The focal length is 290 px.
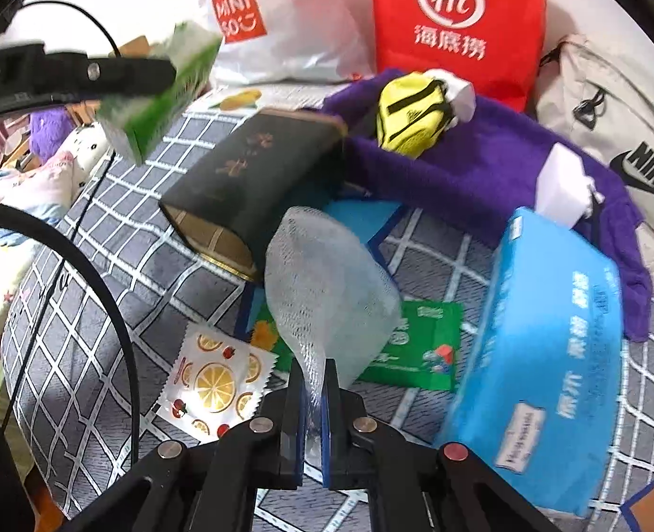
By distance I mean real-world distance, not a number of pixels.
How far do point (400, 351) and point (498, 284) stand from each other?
68 millimetres

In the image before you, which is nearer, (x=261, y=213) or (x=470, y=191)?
(x=261, y=213)

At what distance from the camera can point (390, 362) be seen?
15.4cm

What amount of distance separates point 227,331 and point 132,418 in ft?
0.285

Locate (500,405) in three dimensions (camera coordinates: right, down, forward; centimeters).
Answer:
(6.8, 5.1, 8.9)

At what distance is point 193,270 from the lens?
0.199 metres

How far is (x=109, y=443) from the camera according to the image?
0.404 ft

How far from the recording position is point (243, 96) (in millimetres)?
378

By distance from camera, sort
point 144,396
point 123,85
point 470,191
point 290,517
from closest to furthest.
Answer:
point 123,85
point 290,517
point 144,396
point 470,191

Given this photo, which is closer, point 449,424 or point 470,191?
point 449,424

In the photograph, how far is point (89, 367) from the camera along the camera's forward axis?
15.5 centimetres

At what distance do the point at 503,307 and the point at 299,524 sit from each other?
150mm

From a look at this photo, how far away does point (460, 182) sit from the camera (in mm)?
182

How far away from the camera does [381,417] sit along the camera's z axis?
137 mm

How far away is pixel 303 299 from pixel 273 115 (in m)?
0.163

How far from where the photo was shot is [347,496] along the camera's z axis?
0.371ft

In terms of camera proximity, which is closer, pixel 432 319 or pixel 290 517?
pixel 290 517

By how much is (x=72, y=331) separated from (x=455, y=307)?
0.979 ft

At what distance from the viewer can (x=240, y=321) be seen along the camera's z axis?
0.177m

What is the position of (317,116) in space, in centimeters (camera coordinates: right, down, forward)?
(-0.6, -11.2, 19.8)

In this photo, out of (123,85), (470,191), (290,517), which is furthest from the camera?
(470,191)

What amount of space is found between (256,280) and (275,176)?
0.222 ft

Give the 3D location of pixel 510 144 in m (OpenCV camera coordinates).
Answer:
(0.211, -0.144, 0.268)
